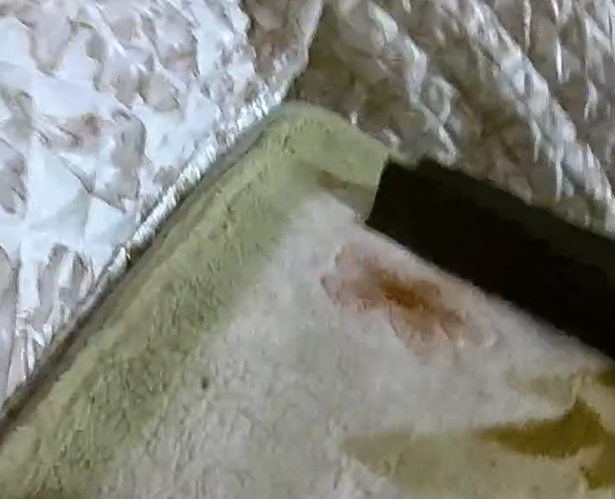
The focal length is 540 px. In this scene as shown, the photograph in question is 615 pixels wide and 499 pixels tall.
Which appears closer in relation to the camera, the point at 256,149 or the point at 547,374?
the point at 547,374

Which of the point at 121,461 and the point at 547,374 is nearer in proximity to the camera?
the point at 121,461

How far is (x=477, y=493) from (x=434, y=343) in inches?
2.65

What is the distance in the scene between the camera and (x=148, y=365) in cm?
16.3

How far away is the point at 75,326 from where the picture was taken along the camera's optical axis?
0.175m

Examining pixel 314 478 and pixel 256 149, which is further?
pixel 256 149

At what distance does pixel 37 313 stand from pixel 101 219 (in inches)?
1.95

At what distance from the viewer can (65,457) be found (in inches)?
5.17

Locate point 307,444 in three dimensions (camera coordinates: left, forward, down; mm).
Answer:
(-1, 152, 57)

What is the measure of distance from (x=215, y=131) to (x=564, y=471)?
0.240 m

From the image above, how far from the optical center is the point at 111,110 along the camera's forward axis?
0.680 ft

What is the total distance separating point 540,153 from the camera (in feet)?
1.211

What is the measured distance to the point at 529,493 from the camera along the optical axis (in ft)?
0.502

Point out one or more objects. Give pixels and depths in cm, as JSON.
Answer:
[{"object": "blanket", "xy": [239, 398], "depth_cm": 16.1}]

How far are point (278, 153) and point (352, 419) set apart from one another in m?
0.183

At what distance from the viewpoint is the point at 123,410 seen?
0.149 meters

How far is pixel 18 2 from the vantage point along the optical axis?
0.578ft

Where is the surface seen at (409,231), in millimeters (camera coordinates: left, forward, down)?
(-51, 267, -11)
